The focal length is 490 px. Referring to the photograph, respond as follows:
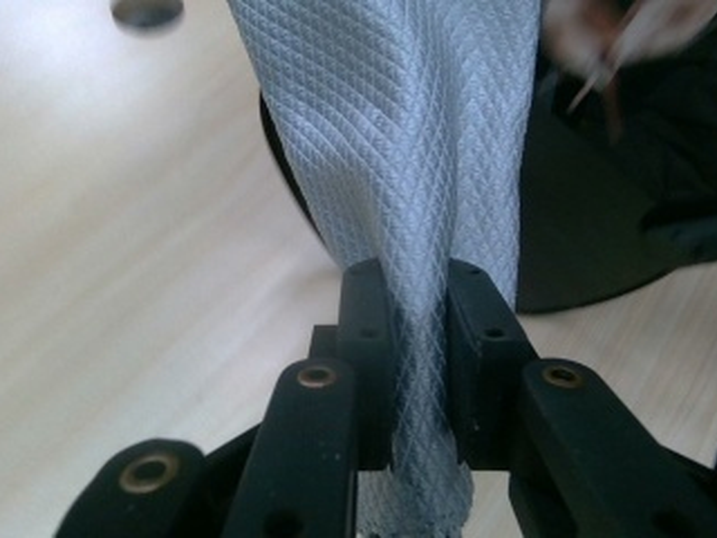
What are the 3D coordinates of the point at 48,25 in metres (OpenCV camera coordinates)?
(-0.208, -0.163, 0.325)

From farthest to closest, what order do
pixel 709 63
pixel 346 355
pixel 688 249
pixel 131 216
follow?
1. pixel 131 216
2. pixel 688 249
3. pixel 709 63
4. pixel 346 355

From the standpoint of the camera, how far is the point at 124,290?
0.849ft

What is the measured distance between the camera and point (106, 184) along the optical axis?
28.2 cm

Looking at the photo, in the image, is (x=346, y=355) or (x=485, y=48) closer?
(x=346, y=355)

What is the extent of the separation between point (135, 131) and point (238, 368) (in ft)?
0.534

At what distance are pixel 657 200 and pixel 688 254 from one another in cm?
2.6

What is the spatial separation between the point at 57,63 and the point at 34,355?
192 mm

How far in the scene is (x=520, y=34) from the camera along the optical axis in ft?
0.367

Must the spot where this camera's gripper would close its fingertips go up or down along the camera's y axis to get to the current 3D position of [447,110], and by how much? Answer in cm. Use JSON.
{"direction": "up", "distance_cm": 4.1}

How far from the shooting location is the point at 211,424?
23.7 centimetres

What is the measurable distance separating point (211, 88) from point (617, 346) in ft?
0.968

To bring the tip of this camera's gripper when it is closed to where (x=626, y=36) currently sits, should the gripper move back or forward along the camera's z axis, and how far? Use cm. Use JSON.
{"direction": "forward", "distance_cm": 2.6}

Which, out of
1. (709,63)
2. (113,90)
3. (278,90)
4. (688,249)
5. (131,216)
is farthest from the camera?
(113,90)

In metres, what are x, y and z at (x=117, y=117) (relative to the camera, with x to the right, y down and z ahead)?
(-0.149, -0.094, 0.301)

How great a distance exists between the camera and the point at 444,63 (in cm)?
10.2

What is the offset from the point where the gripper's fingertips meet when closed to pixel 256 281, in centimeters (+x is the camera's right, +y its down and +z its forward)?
(-6.7, -0.1, 15.5)

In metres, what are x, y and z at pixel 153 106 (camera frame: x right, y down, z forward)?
(-0.129, -0.103, 0.307)

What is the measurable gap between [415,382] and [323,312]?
0.174 metres

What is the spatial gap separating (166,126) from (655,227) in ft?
0.896

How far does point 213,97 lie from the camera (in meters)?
0.315

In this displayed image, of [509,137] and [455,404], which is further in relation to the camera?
[509,137]

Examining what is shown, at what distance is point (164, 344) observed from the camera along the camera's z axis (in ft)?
0.821

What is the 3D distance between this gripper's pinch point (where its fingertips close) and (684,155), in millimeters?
138

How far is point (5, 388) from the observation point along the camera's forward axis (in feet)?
0.767

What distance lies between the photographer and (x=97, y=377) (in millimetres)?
240
